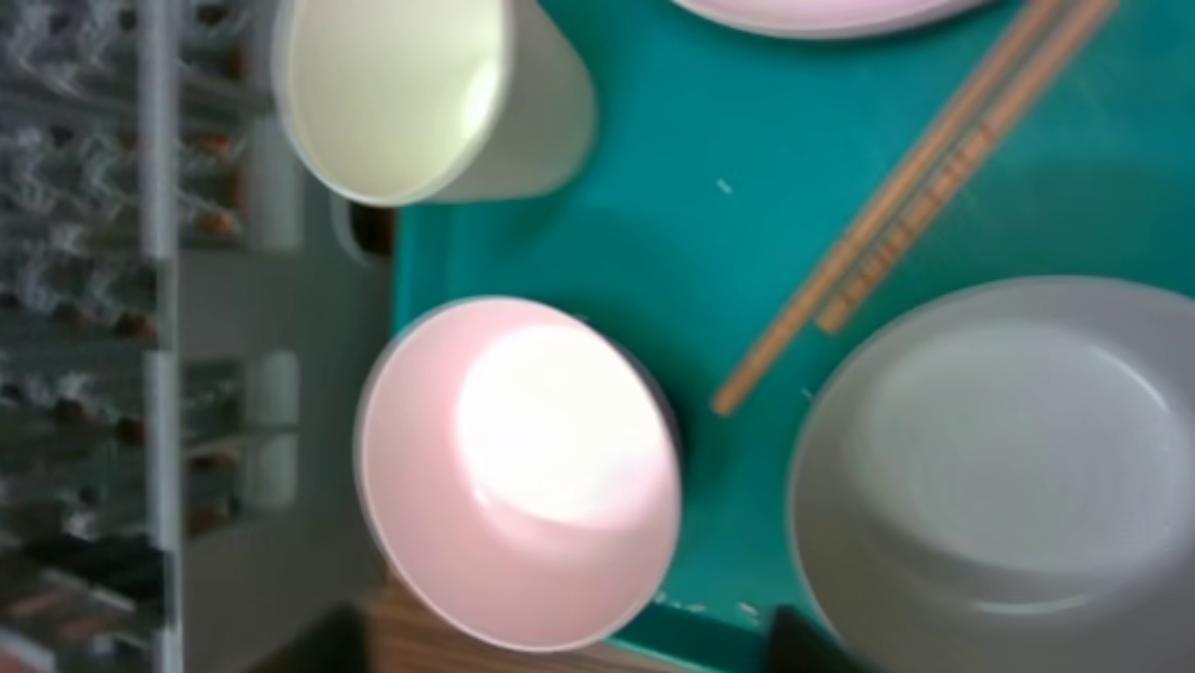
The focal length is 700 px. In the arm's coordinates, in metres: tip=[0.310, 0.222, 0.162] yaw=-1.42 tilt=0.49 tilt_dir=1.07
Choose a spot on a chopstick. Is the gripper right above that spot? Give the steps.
Chopstick: at (983, 138)
Spot straight below the gripper: (747, 423)
Error right in the picture ≈ 0.065 m
Error up in the picture ≈ 0.090 m
Picture right, in the arm's axes = (cos(yaw), sin(yaw)) = (cos(-1.42), sin(-1.42)) = (0.150, -0.989)
Picture up, in the arm's axes = (-sin(yaw), cos(yaw)) = (0.989, 0.150)
Move = error right · picture right + error up · picture up = 0.065 · (0.150, -0.989) + 0.090 · (0.989, 0.150) = (0.099, -0.051) m
New position = tip + move = (0.310, 0.222) + (0.099, -0.051) = (0.409, 0.171) m
Length of the move = √(0.099² + (-0.051)²) = 0.111 m
Lined up (within 0.02 m)? 0.111 ≥ 0.02, so no
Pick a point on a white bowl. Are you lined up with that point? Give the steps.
White bowl: at (519, 465)
Spot straight below the gripper: (747, 423)
Error right in the picture ≈ -0.088 m
Error up in the picture ≈ -0.024 m
Picture right, in the arm's axes = (cos(yaw), sin(yaw)) = (cos(-1.42), sin(-1.42)) = (0.150, -0.989)
Picture up, in the arm's axes = (-sin(yaw), cos(yaw)) = (0.989, 0.150)
Move = error right · picture right + error up · picture up = -0.088 · (0.150, -0.989) + (-0.024) · (0.989, 0.150) = (-0.037, 0.083) m
New position = tip + move = (0.310, 0.222) + (-0.037, 0.083) = (0.273, 0.305) m
Length of the move = √((-0.037)² + 0.083²) = 0.091 m
Lined up (within 0.02 m)? 0.091 ≥ 0.02, so no
